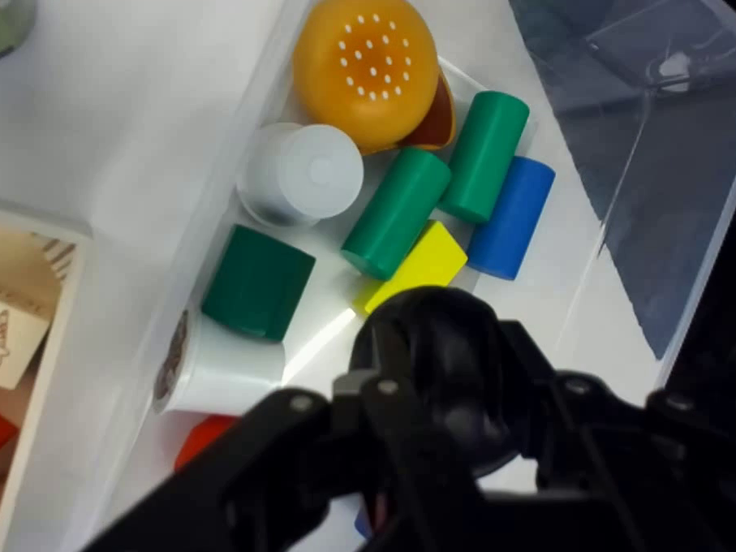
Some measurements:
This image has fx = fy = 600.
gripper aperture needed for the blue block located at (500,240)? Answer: 2.4cm
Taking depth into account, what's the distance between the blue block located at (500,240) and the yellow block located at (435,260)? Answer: 4.0cm
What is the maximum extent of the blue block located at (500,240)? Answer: 6.3cm
